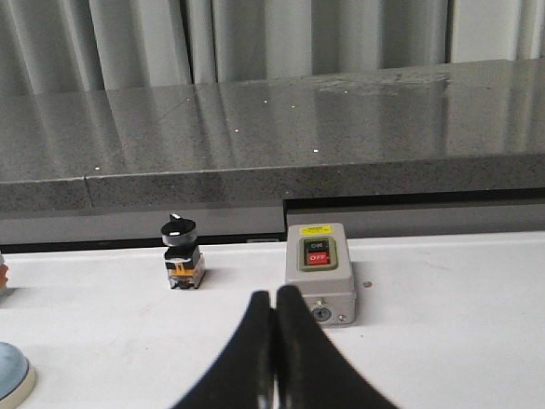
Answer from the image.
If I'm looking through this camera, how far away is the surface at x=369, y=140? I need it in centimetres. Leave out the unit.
56.5
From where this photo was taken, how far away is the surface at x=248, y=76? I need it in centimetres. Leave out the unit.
110.2
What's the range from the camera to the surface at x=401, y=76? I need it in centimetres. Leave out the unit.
95.1
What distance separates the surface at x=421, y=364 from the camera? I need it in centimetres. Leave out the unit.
35.3
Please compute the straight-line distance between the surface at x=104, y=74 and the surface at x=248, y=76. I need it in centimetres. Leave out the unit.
33.8
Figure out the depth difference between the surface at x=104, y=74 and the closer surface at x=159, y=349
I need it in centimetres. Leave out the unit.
69.0
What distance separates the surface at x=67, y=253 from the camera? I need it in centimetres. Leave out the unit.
55.9
